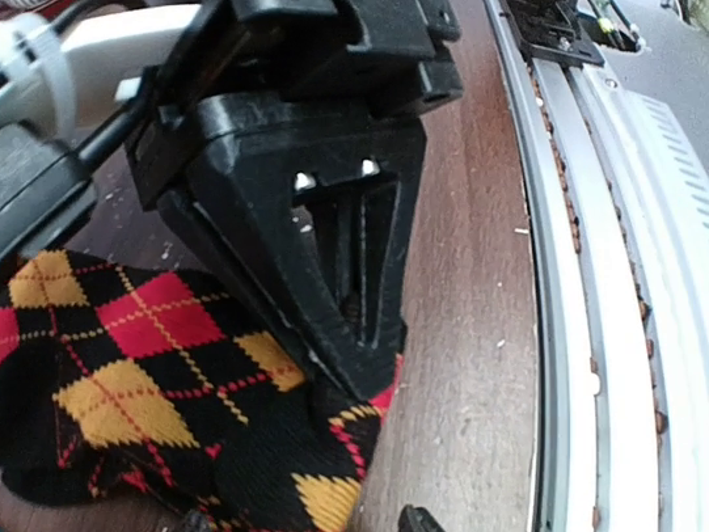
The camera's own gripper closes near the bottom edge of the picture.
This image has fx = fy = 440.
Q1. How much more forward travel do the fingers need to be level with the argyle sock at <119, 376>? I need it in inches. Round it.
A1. 2 inches from the fingertips.

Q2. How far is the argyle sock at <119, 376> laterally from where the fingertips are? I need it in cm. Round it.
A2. From here, 6 centimeters left.

